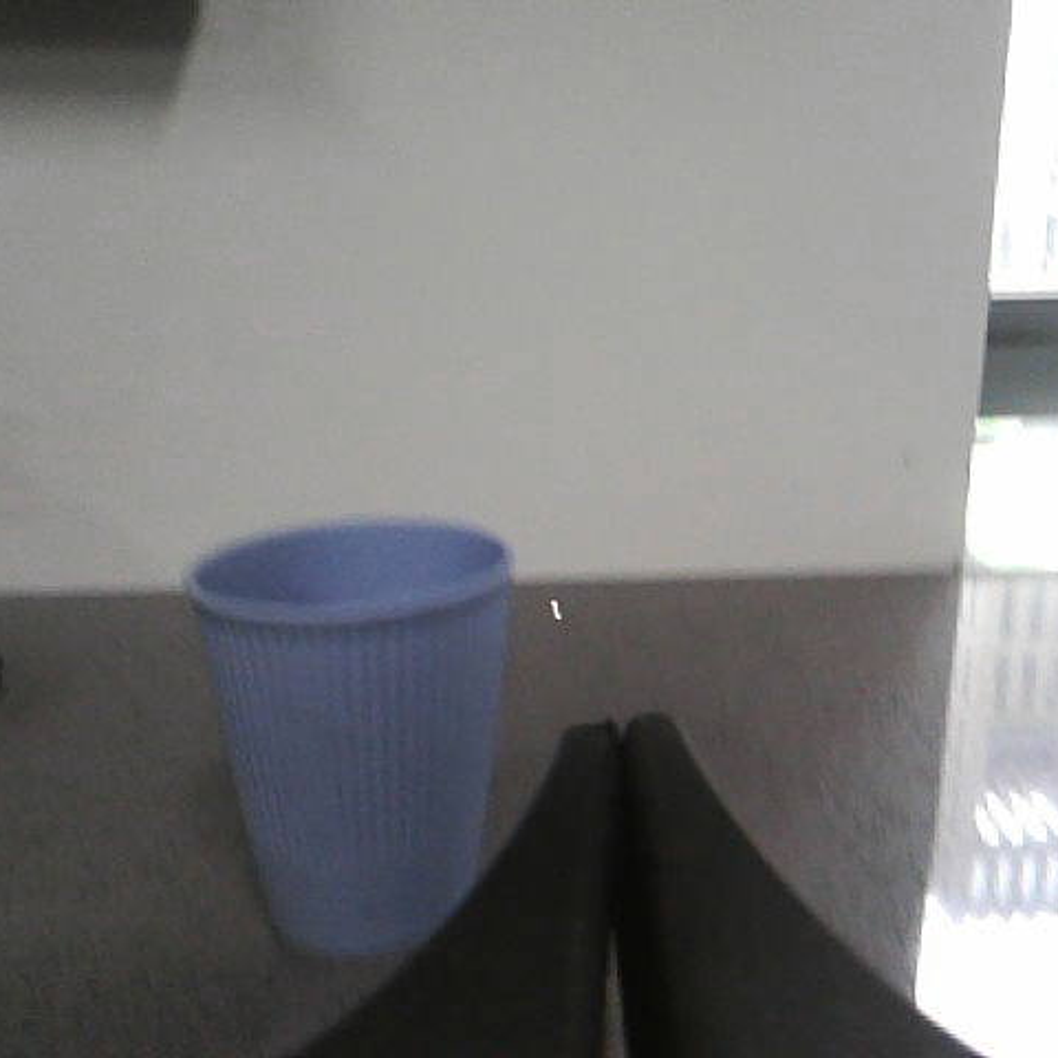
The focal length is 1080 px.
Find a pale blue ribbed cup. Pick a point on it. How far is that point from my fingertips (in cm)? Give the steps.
Where the fingertips would meet: pixel (638, 799), depth ≈ 11.7 cm
Pale blue ribbed cup: pixel (351, 633), depth ≈ 24.2 cm
Ahead = object depth - fingertip depth = 24.2 - 11.7 = 12.5 cm
Right of the fingertips ≈ -6.3 cm
Down from the fingertips ≈ -0.3 cm
Total distance = sqrt(ahead^2 + right^2 + down^2) = sqrt(12.5^2 + (-6.3)^2 + (-0.3)^2) = 14.0 cm
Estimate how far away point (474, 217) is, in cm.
53.7
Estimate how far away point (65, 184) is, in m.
0.526
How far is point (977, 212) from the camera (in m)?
0.544
